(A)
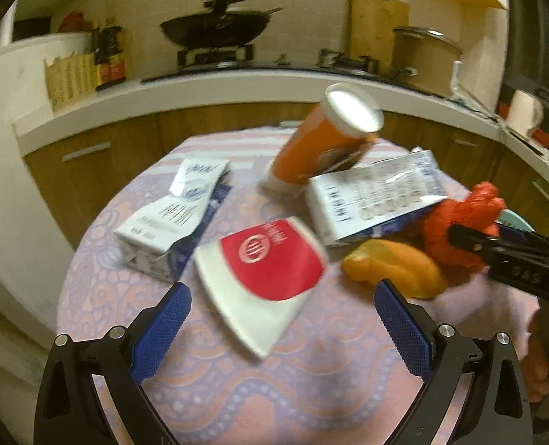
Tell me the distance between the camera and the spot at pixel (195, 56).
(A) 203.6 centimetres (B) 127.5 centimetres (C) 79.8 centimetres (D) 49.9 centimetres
(D) 49.9 centimetres
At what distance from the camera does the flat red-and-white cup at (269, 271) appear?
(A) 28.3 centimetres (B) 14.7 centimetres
(B) 14.7 centimetres
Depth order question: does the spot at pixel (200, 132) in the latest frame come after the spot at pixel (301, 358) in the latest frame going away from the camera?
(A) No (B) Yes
(B) Yes
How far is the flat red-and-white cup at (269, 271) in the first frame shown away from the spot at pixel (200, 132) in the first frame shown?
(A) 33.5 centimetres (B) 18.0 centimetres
(A) 33.5 centimetres
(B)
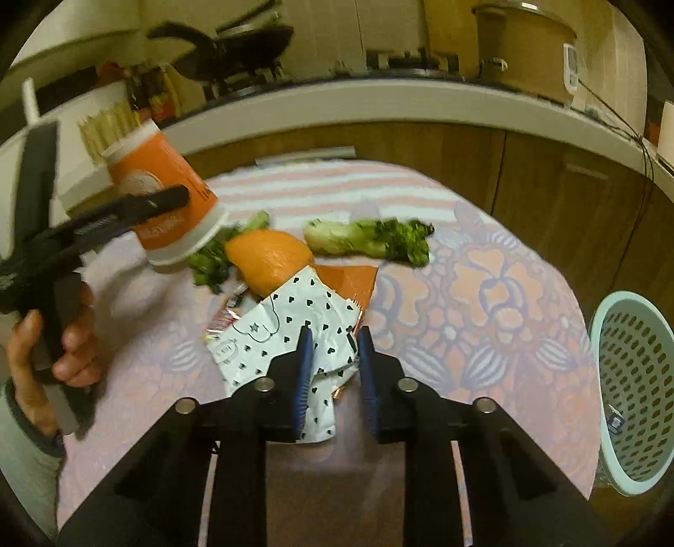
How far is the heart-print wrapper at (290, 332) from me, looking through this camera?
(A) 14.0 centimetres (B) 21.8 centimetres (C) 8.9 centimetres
(A) 14.0 centimetres
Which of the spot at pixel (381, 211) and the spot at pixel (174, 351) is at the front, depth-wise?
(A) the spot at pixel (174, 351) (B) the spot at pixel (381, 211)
(A) the spot at pixel (174, 351)
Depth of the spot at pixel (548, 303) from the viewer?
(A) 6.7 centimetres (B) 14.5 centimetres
(B) 14.5 centimetres
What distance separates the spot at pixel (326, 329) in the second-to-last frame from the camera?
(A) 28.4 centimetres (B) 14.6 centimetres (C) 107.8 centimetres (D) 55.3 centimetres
(B) 14.6 centimetres
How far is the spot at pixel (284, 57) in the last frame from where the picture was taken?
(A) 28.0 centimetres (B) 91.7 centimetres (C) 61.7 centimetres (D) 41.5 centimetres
(C) 61.7 centimetres
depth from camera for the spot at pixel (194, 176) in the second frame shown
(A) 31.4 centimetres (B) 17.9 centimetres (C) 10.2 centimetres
(B) 17.9 centimetres
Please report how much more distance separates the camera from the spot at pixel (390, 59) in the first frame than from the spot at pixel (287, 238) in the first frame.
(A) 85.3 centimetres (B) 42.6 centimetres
(B) 42.6 centimetres
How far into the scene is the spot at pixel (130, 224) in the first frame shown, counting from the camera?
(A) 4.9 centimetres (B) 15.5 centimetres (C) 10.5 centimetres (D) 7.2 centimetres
(B) 15.5 centimetres
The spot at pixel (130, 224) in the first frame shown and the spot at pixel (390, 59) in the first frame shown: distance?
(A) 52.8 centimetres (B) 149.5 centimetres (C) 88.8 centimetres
(C) 88.8 centimetres
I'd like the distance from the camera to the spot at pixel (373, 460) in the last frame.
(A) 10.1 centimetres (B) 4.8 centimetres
(A) 10.1 centimetres
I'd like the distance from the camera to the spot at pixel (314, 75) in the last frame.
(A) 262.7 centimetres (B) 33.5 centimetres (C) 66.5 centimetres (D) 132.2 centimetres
(C) 66.5 centimetres
